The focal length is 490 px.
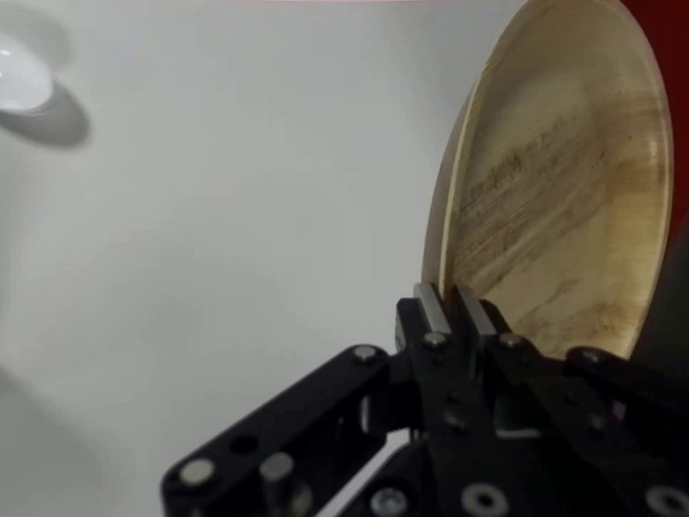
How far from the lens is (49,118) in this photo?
278mm

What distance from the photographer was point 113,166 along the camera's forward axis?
0.293 m

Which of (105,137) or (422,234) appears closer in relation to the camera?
(105,137)

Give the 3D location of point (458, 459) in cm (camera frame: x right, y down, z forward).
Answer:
(1.8, 3.2, 7.9)

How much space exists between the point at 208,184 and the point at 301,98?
0.084 m

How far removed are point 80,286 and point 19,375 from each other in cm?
6.2

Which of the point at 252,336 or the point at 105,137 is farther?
the point at 252,336

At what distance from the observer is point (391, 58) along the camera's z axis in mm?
349

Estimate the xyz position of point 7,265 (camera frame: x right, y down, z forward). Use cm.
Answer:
(-19.2, 0.4, 28.2)

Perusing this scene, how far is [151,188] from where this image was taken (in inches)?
11.94

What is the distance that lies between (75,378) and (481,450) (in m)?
0.295

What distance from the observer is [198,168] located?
0.311 metres

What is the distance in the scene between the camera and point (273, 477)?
0.084 metres

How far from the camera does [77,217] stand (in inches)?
11.44

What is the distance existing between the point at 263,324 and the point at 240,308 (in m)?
0.021

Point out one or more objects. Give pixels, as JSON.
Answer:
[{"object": "brown wood-look plate", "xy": [560, 166]}]

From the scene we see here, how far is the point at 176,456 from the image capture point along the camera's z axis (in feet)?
1.104

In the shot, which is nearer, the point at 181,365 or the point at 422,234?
the point at 181,365
